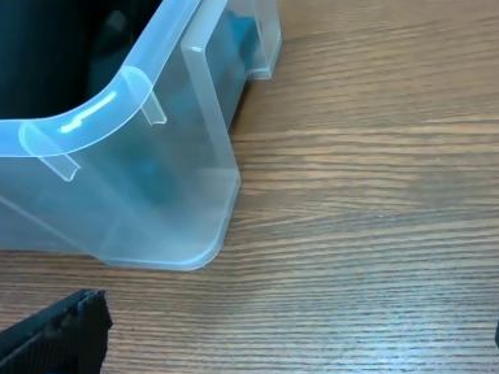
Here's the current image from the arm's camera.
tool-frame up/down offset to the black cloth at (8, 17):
up 48 millimetres
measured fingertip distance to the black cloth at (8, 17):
224 millimetres
